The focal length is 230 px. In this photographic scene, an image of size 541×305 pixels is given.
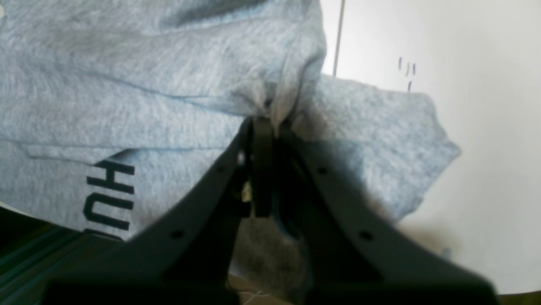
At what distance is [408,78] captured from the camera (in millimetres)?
112

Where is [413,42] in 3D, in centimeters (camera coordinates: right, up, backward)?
(6.6, 5.1, -10.7)

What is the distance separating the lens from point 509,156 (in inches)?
4.52

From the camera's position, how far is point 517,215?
122 millimetres

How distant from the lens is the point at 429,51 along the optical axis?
0.352ft

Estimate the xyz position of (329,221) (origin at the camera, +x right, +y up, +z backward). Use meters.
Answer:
(0.016, -0.020, -0.067)

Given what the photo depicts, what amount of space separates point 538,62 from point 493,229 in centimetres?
8.7

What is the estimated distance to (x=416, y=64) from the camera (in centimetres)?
11.0

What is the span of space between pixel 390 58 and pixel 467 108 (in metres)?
0.04

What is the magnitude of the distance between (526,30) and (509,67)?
0.02m

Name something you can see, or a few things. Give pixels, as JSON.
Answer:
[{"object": "lettering", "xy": [107, 195]}]

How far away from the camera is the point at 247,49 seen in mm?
114

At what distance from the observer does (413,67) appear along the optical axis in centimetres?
11.0

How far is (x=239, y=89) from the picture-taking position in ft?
0.38

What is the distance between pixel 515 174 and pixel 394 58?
8.7cm

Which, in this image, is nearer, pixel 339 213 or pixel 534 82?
pixel 339 213

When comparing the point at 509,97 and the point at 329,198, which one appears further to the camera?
the point at 509,97
